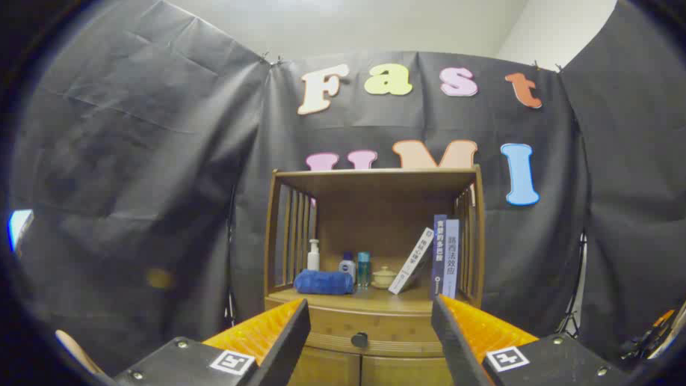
Would you say the small lidded pot seen at [382, 277] is behind point [202, 87], depth-wise, from the camera's view?
A) Yes
B) No
Answer: B) No
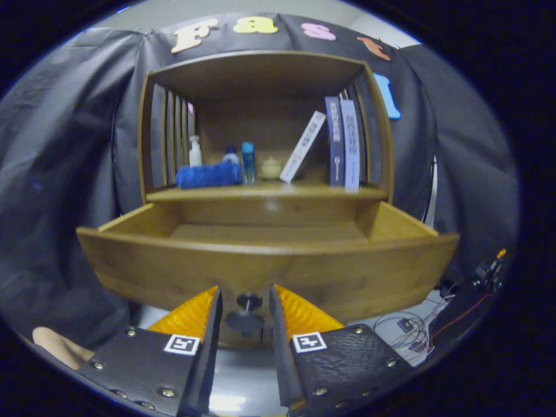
Would you say the countertop seen at [271, 192] is behind the white pump bottle seen at [194, 152], depth-wise, from the camera's view?
A) No
B) Yes
Answer: A) No
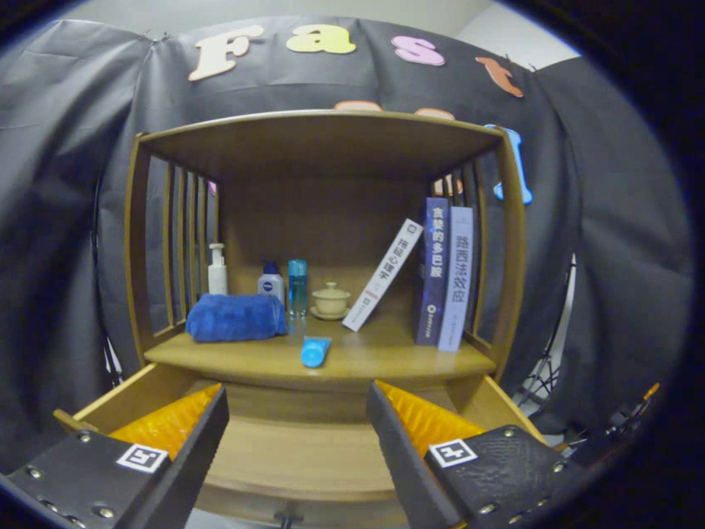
Would you say the white book seen at [385, 274] is behind the small white-and-blue bottle seen at [271, 282], depth-wise, from the camera's view?
A) No
B) Yes
Answer: A) No
